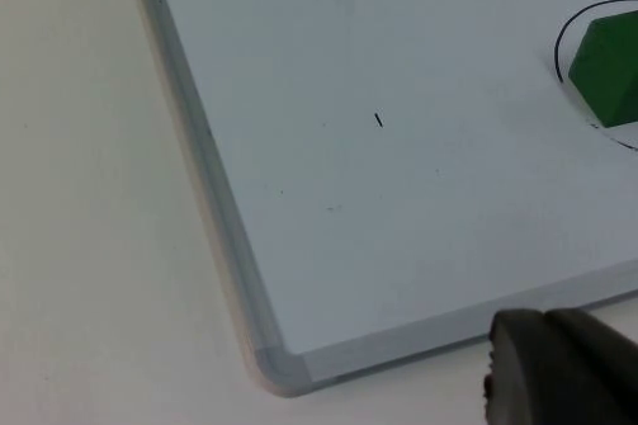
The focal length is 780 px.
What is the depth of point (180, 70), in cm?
54.0
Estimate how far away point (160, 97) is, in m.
0.527
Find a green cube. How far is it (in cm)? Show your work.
Pixel: (605, 62)
Edges: (603, 18), (603, 124)
Span in the image = 124 - 18 = 106 px
True span ≈ 6.7 cm
Distance from the camera = focal length × true span / span in the image = 780 × 6.7 / 106 = 49.3 cm
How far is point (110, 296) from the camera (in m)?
0.429
